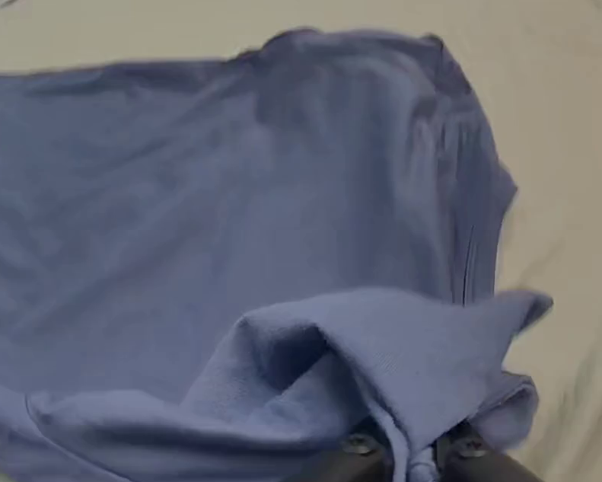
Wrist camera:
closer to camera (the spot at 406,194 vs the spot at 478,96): spot at 406,194
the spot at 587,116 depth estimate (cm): 31.9
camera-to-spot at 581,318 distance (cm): 22.2
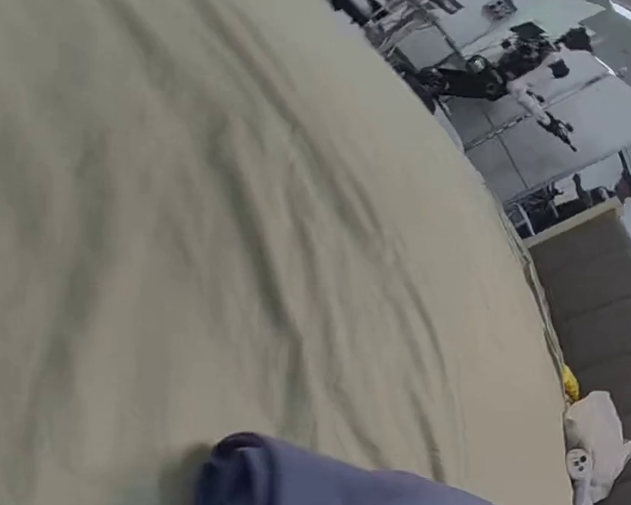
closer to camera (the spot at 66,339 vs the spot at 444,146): spot at 66,339
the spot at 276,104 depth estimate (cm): 32.0
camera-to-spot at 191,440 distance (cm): 12.4
